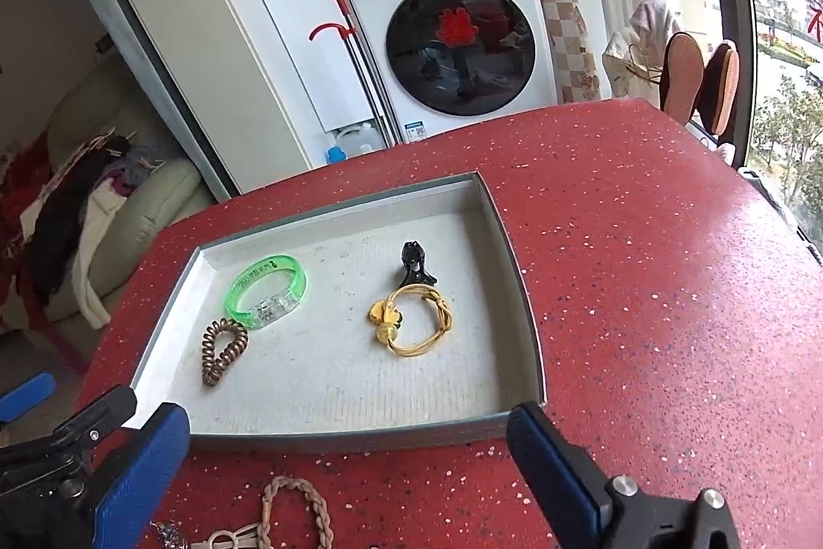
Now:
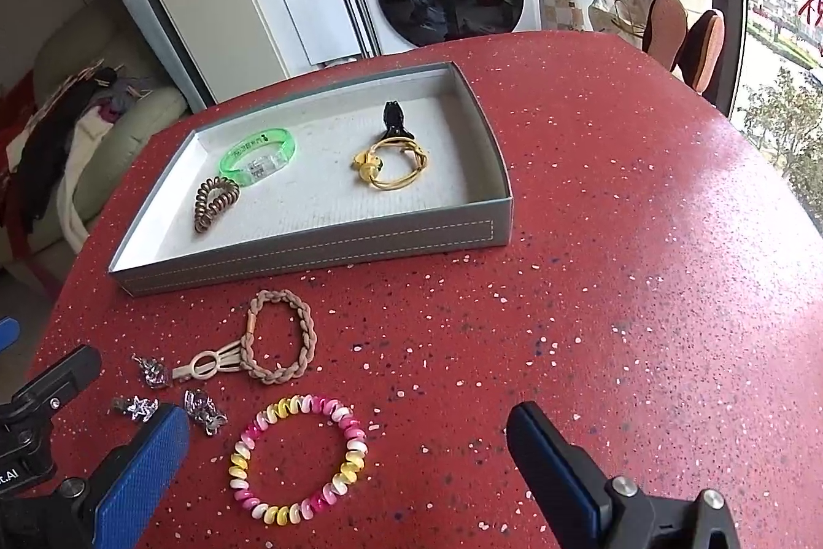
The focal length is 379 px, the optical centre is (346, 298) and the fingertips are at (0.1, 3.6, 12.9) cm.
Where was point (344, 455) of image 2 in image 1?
out of view
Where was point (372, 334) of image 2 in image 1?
[389, 536]
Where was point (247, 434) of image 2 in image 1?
out of view
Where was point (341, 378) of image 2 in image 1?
out of view
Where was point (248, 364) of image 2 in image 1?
out of view
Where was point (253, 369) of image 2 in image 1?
out of view
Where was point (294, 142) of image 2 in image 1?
[304, 275]
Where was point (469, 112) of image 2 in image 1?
[495, 241]
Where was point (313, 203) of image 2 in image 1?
[326, 367]
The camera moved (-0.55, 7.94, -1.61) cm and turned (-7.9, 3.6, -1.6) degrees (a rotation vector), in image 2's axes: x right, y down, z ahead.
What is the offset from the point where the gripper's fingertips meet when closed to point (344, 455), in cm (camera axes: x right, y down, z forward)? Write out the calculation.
In image 1: out of view, so can't triangulate
Estimated depth ~ 16.5 cm
Right of the camera ~ -0.1 cm
Down from the camera ~ 7.2 cm
Offset = (right, down, depth) - fingertips = (-0.1, 7.2, 16.5) - (0.1, 3.6, 12.9) = (-0.2, 3.6, 3.6) cm
Would the fingertips close on that exact spot? no
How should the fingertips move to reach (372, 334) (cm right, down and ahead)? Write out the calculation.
In image 1: (389, 536)
Lens distortion: too large to triangulate
Estimated depth ~ 19.8 cm
Right of the camera = (x - centre x) * depth / focal length = (372 - 346) * 19.8 / 379 = 1.4 cm
Down from the camera = (y - centre y) * depth / focal length = (334 - 298) * 19.8 / 379 = 1.9 cm
Offset = (right, down, depth) - fingertips = (1.4, 1.9, 19.8) - (0.1, 3.6, 12.9) = (1.3, -1.7, 6.9) cm
Would the fingertips close on that exact spot? no
